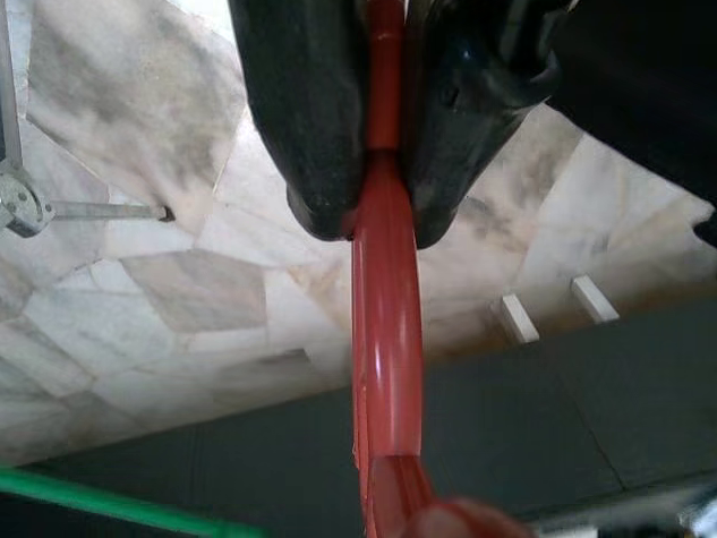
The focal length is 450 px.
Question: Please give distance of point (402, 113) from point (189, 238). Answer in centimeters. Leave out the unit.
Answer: 94.6

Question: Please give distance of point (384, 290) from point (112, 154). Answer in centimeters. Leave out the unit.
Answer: 89.3

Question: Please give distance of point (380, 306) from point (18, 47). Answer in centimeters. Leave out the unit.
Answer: 88.5

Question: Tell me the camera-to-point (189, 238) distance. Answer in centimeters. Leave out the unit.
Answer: 94.0

